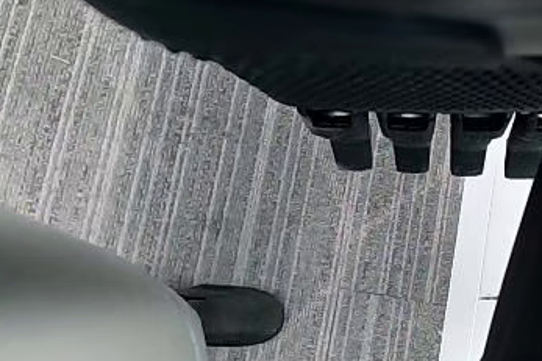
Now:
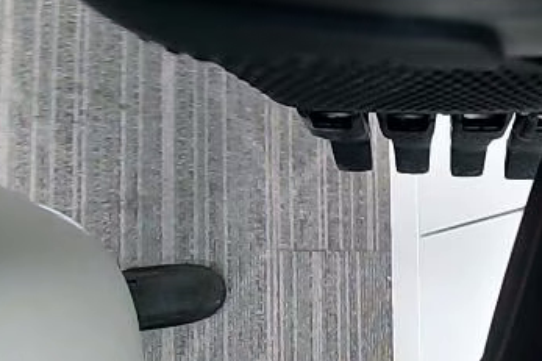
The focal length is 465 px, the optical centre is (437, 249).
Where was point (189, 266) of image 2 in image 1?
[255, 291]
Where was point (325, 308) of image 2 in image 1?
[373, 352]
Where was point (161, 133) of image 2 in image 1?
[255, 163]
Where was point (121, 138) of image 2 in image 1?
[218, 162]
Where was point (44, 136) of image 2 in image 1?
[151, 151]
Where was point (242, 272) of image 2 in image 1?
[302, 304]
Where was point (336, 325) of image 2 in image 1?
out of view
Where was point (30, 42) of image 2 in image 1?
[155, 66]
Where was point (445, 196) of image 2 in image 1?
hidden
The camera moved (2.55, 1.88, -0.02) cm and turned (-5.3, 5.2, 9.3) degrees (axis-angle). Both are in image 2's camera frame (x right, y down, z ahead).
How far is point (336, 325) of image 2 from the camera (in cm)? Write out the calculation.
Same point in image 1: out of view, so can't triangulate
Depth ≈ 62.0 cm
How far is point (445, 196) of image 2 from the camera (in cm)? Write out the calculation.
Same point in image 1: hidden, so can't triangulate
Depth ≈ 51.7 cm
